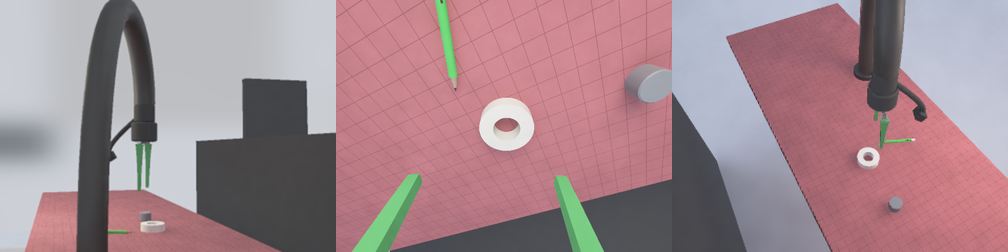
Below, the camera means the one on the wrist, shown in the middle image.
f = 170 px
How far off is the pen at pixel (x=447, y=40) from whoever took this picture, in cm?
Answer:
15.8 centimeters.
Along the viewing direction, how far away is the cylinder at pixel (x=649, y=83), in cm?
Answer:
16.5 centimeters.
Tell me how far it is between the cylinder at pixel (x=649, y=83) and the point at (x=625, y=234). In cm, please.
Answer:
51.2 centimeters.
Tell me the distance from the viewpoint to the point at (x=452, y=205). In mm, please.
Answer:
307 millimeters.
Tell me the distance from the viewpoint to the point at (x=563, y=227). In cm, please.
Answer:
56.0 centimeters.
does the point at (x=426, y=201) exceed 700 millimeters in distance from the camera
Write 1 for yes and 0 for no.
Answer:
0
